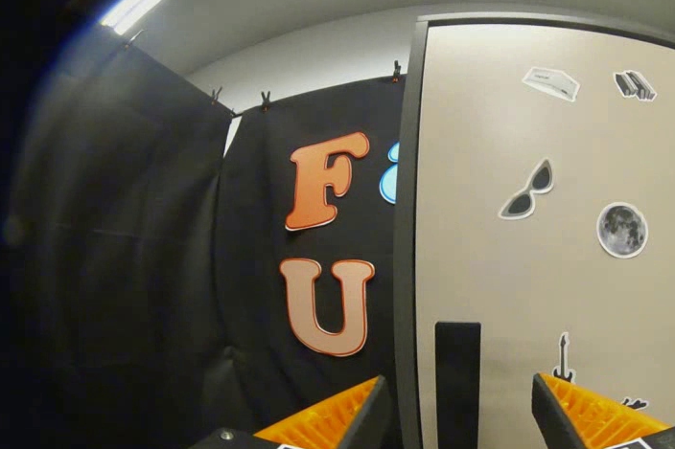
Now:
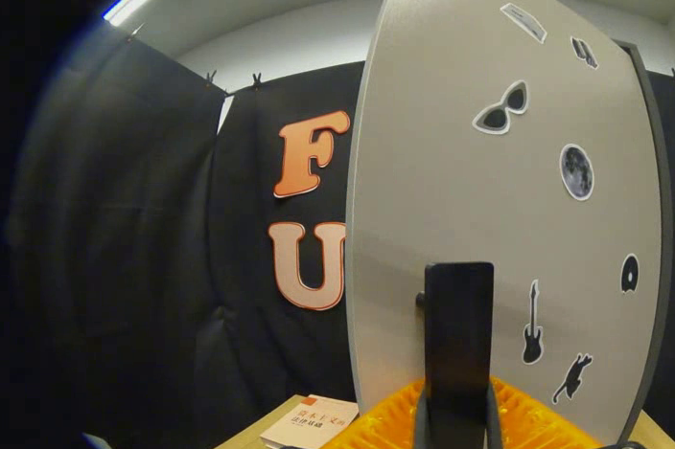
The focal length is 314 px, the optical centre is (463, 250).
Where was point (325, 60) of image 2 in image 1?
[337, 78]
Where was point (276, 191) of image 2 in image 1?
[288, 223]
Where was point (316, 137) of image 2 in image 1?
[332, 162]
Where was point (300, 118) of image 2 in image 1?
[313, 140]
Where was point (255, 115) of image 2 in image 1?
[264, 137]
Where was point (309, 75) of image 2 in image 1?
[319, 101]
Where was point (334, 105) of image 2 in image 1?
[350, 126]
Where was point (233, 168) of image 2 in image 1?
[242, 198]
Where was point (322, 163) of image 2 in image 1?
[339, 191]
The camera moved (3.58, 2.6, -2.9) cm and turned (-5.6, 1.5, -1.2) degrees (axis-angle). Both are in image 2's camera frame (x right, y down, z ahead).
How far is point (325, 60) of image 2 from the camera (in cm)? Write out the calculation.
In image 1: (337, 78)
Lens distortion: too large to triangulate
Depth ~ 91.5 cm
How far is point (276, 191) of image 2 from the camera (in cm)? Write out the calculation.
In image 1: (288, 223)
Lens distortion: too large to triangulate
Depth ~ 82.2 cm
